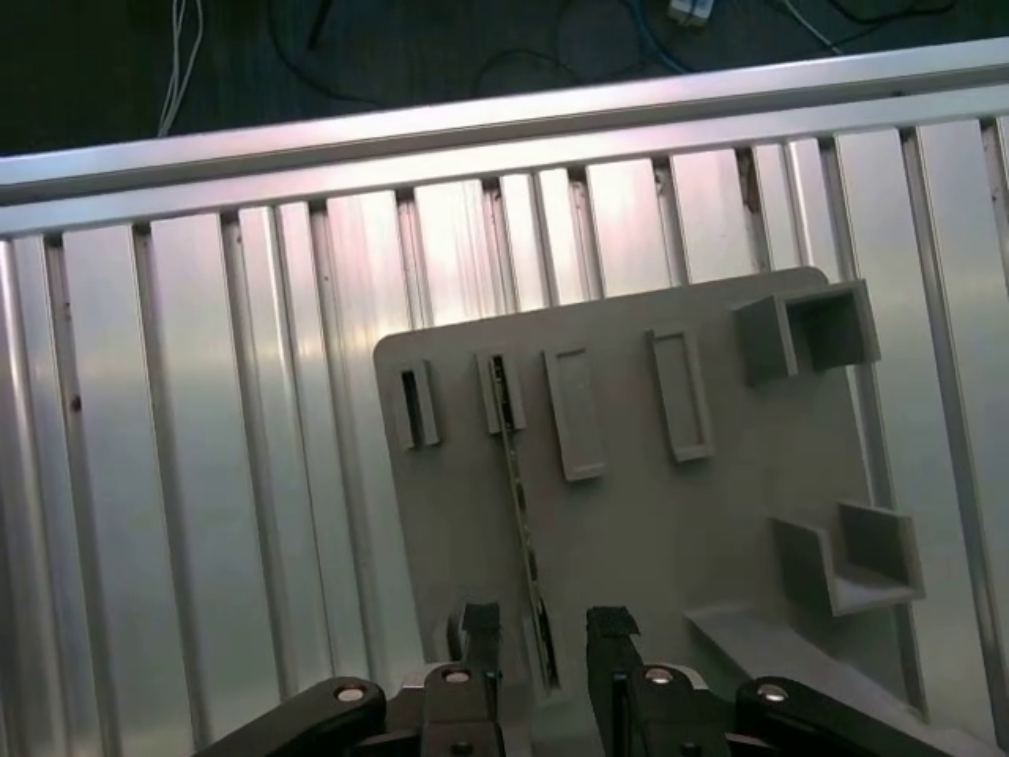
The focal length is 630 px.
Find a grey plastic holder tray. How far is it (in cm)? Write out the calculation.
Position in the image: (688, 453)
Opposite edges: (407, 545), (863, 471)
Span in the image = √((863 − 407)² + (545 − 471)²) = 462 px
Physical span ≈ 20.4 cm
Depth = focal length × physical span / span in the image = 630 × 20.4 / 462 = 27.8 cm
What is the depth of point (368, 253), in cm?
28.3
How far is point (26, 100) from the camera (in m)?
1.108
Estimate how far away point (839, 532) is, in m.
0.274
